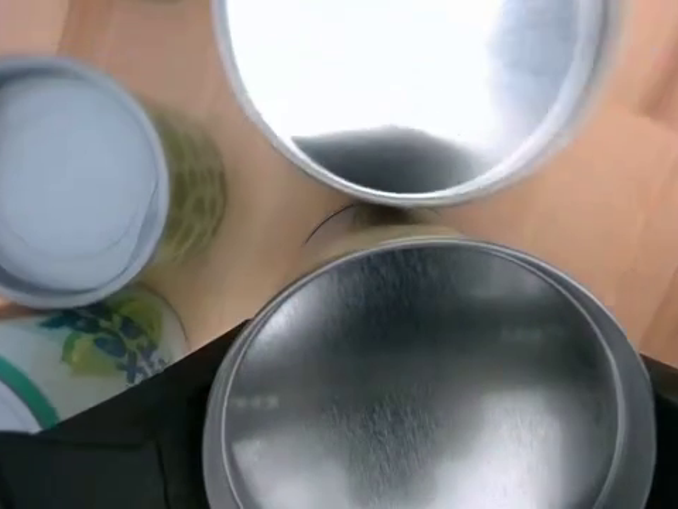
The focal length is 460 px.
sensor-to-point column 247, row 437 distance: 0.070 m.
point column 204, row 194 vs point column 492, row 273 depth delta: 0.084 m.
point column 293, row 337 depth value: 0.069 m.
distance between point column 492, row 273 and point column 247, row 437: 0.044 m.
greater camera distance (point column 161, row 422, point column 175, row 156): Point column 175, row 156.
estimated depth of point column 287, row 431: 0.069 m.
